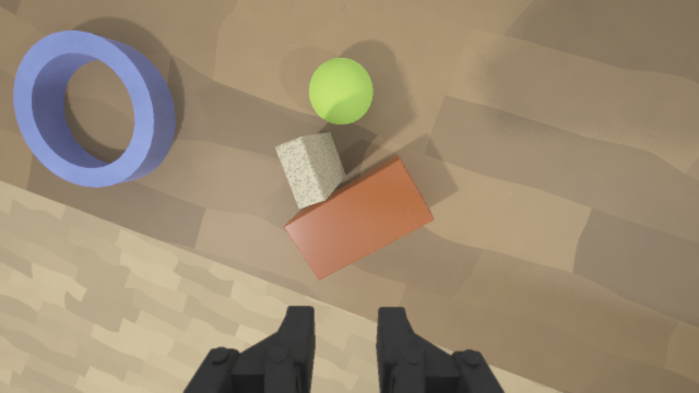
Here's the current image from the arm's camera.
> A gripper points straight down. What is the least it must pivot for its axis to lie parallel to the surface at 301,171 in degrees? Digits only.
90
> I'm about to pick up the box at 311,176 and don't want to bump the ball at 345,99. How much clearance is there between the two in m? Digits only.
0.007
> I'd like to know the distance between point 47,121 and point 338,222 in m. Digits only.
0.222
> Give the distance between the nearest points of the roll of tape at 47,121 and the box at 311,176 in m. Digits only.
0.102
